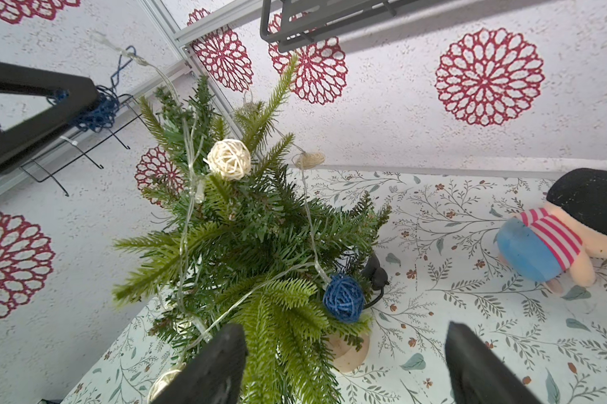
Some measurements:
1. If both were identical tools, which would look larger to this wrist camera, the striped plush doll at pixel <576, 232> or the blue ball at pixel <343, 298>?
The blue ball.
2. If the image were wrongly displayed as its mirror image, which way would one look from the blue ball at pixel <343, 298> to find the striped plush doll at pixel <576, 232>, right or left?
Left.
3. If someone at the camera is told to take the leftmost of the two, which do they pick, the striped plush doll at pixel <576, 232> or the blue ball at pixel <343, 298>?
The blue ball.
